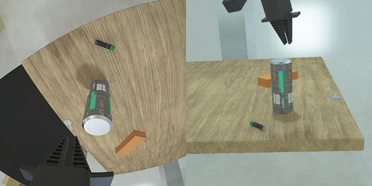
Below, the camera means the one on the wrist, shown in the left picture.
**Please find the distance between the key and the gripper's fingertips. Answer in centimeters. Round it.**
About 25 centimeters.

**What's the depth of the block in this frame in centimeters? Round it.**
It's 38 centimeters away.

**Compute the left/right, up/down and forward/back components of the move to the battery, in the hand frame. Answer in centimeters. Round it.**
6 centimeters right, 13 centimeters up and 13 centimeters forward, gripper frame.

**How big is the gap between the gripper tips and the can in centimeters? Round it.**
It measures 7 centimeters.

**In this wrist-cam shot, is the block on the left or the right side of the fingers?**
Right, no doubt.

